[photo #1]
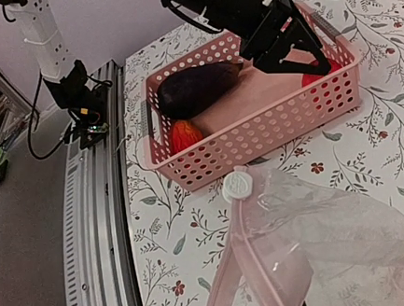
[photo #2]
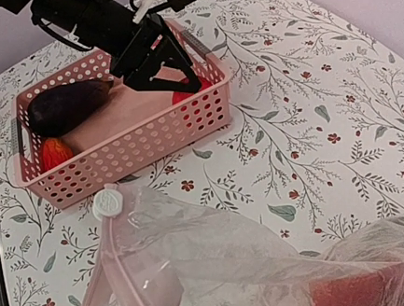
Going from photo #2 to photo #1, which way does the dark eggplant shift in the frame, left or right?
right
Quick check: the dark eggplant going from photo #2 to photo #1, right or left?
right
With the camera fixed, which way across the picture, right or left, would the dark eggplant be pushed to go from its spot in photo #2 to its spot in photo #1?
right
